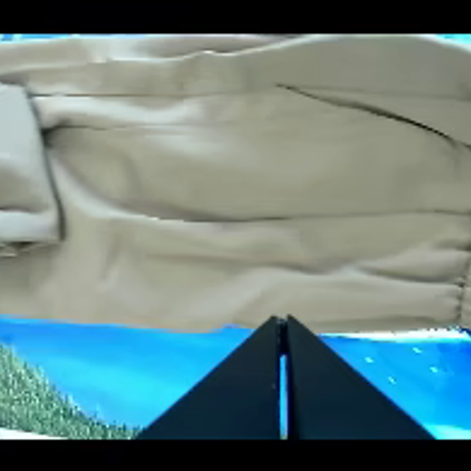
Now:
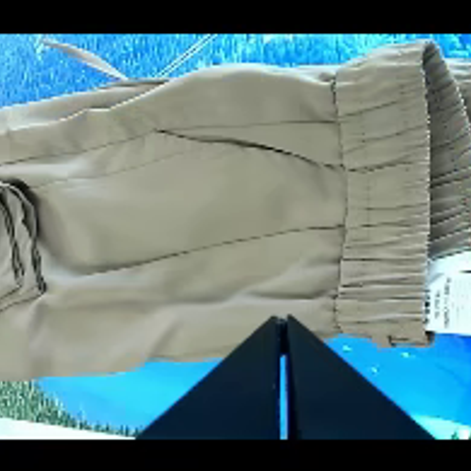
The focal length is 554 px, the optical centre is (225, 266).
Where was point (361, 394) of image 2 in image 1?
on the gripper
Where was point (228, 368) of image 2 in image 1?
on the gripper
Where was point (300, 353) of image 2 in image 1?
on the gripper
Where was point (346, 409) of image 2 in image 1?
on the gripper
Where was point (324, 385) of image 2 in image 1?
on the gripper
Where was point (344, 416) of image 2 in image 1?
on the gripper
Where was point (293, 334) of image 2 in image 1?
on the gripper
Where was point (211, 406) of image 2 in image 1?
on the gripper
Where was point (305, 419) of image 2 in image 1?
on the gripper
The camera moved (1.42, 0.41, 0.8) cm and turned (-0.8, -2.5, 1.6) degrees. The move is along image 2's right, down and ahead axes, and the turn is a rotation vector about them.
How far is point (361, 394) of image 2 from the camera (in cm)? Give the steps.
Match in image 1: it moves with the camera, so can't triangulate
Estimated depth ≈ 11.5 cm
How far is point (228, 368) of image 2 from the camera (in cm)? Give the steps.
Match in image 1: it moves with the camera, so can't triangulate
Estimated depth ≈ 12.9 cm
